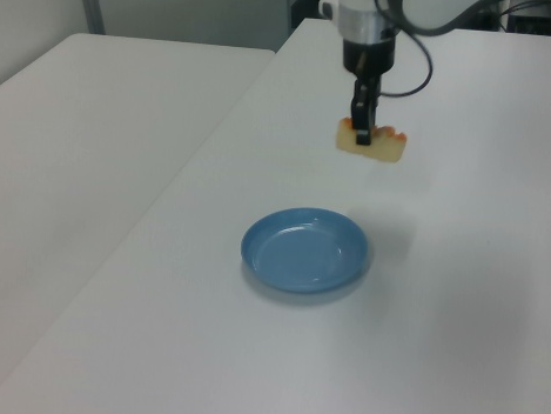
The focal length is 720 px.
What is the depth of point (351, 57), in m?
1.008
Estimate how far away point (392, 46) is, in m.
1.007
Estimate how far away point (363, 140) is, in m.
1.098
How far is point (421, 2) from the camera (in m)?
0.829
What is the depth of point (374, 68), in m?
1.010
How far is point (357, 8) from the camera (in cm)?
94.9
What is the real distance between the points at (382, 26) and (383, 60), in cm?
5.8
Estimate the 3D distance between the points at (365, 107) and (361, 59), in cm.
6.7
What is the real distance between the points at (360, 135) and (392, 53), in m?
0.137
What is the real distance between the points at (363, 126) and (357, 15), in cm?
17.2
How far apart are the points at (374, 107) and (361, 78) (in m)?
0.058
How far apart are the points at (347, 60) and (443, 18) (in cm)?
20.5
